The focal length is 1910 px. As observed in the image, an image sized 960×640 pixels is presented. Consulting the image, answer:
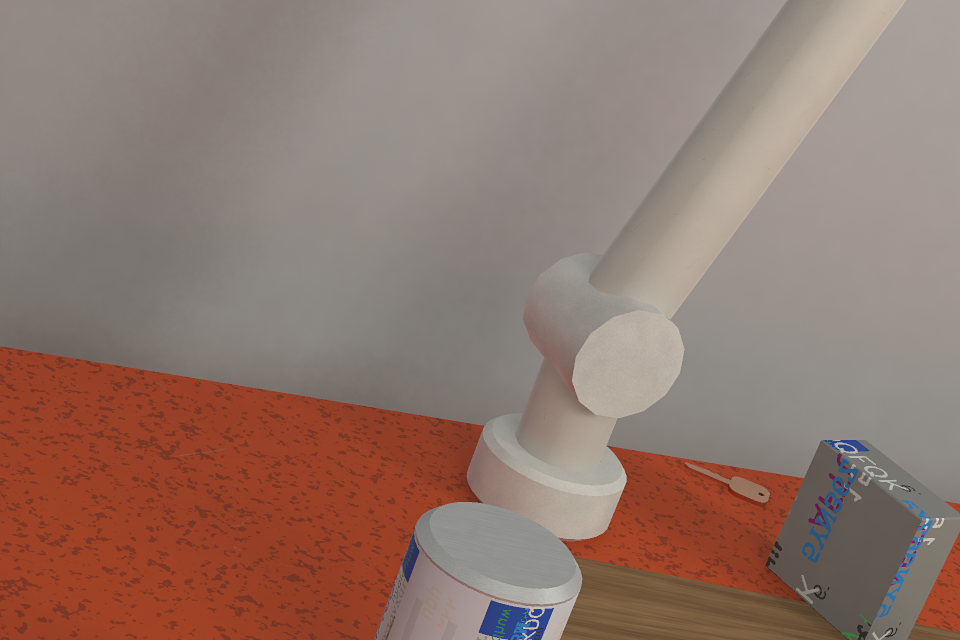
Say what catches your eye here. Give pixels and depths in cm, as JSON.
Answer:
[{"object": "key", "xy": [736, 486], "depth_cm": 114.1}]

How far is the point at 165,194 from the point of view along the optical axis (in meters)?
1.15

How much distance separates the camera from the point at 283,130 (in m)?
1.15

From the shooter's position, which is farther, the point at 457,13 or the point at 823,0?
the point at 457,13

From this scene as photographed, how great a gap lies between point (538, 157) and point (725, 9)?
150mm

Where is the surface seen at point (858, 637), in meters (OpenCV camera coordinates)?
(0.199, 0.167, 1.004)

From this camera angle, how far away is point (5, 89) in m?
1.09

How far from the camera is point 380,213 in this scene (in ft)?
3.93

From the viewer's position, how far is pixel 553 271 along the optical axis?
3.303 feet

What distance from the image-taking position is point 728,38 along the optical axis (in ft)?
3.98

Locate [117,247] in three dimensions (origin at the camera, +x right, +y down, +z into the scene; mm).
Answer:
(-220, -44, 1157)

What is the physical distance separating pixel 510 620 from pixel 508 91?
1.820 feet

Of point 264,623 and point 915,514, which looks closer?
point 264,623

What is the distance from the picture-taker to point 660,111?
122.2 cm

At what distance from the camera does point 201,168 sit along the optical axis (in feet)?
3.77

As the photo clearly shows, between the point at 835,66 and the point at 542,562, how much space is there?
35.2cm

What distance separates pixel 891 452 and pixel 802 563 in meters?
0.39

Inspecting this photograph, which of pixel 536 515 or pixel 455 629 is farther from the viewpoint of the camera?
pixel 536 515
